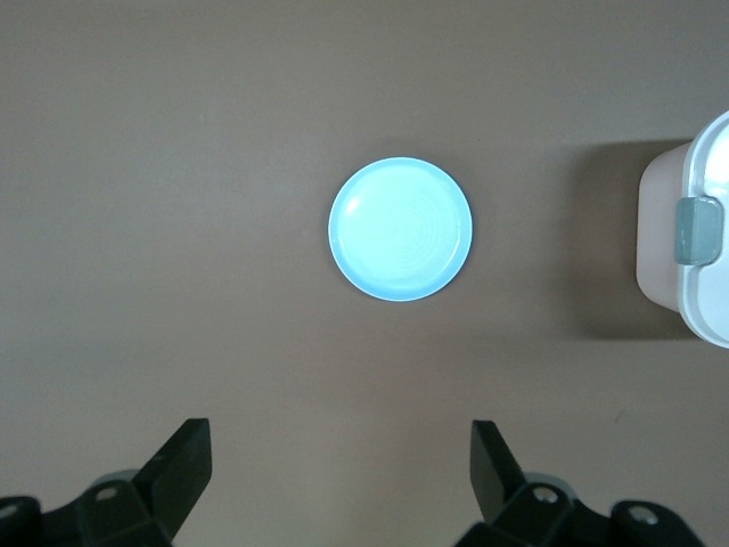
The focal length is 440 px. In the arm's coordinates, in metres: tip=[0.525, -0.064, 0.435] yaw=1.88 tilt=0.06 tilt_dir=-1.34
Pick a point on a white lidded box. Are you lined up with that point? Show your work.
White lidded box: pixel (697, 245)
Spot straight below the gripper: (380, 298)
Offset right in the picture: about 0.308 m
Offset up in the picture: about 0.065 m
Picture right, in the arm's axes = (cos(yaw), sin(yaw)) = (cos(1.88), sin(1.88)) = (-0.304, 0.953)
Picture up, in the arm's axes = (-sin(yaw), cos(yaw)) = (-0.953, -0.304)
Move = offset right * picture right + offset up * picture up = 0.308 * (-0.304, 0.953) + 0.065 * (-0.953, -0.304) = (-0.156, 0.274) m
Target = tip + move = (0.525, -0.064) + (-0.156, 0.274) = (0.369, 0.210) m
Length of the move = sqrt((-0.156)^2 + 0.274^2) = 0.315 m
Lined up (within 0.02 m)? 0.315 >= 0.02, so no
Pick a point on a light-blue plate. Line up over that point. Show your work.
Light-blue plate: pixel (401, 229)
Spot straight below the gripper: (380, 298)
Offset right in the picture: about 0.029 m
Offset up in the picture: about 0.090 m
Picture right, in the arm's axes = (cos(yaw), sin(yaw)) = (cos(1.88), sin(1.88)) = (-0.304, 0.953)
Picture up, in the arm's axes = (-sin(yaw), cos(yaw)) = (-0.953, -0.304)
Move = offset right * picture right + offset up * picture up = 0.029 * (-0.304, 0.953) + 0.090 * (-0.953, -0.304) = (-0.095, 0.000) m
Target = tip + move = (0.525, -0.064) + (-0.095, 0.000) = (0.430, -0.064) m
Length of the move = sqrt((-0.095)^2 + 0.000^2) = 0.095 m
Lined up before the move (within 0.02 m)? 0.095 >= 0.02, so no
